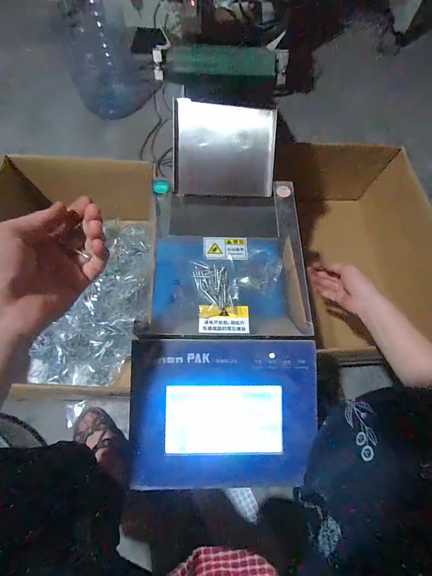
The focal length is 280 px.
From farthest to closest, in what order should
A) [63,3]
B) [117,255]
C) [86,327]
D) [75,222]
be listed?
[63,3]
[117,255]
[86,327]
[75,222]

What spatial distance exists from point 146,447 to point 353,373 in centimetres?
54.6

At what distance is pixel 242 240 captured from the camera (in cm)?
45.0

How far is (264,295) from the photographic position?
0.515m

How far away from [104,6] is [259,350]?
50.10 inches

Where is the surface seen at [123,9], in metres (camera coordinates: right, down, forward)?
(-0.322, -0.967, 0.975)

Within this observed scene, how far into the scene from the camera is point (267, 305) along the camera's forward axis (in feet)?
1.681

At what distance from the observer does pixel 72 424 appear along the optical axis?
0.649 m

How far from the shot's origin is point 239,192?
1.657 ft

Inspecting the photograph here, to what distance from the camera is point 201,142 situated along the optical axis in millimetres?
474

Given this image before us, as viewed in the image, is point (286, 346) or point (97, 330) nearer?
point (286, 346)

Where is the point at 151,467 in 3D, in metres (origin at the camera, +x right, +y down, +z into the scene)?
(-0.085, 0.236, 0.369)

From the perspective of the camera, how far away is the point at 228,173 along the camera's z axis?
0.495 metres

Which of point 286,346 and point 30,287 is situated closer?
point 30,287

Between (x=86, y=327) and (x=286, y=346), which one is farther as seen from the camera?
(x=86, y=327)

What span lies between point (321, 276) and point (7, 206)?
29.38 inches

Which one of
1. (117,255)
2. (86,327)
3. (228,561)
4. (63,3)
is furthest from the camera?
(63,3)

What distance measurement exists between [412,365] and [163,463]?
38.1 centimetres

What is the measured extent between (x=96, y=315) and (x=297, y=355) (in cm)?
48.3

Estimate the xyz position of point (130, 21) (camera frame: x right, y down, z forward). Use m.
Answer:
(-0.304, -0.951, 1.003)

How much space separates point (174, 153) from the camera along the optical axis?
0.471 meters

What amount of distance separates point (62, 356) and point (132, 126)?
2.598 ft

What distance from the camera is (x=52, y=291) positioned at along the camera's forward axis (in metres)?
0.248
